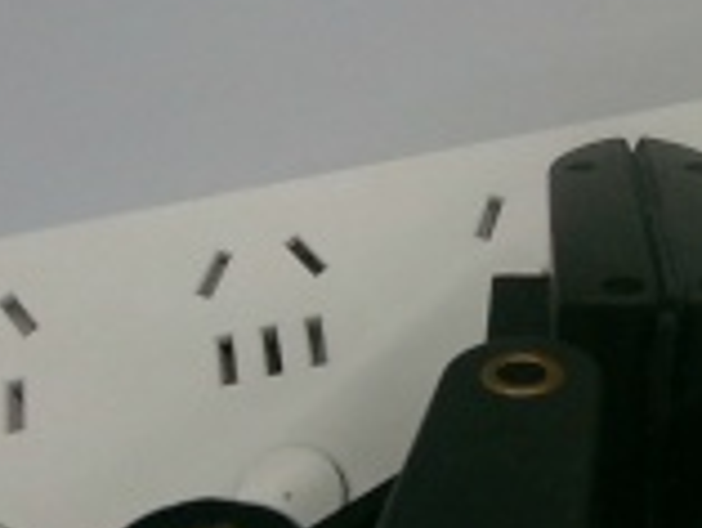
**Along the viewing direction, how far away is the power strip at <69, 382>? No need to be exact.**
6 inches

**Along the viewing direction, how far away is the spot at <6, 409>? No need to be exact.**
6 inches

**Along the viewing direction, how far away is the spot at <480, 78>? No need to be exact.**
8 inches

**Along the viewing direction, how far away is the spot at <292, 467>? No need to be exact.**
5 inches

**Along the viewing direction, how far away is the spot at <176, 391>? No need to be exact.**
6 inches

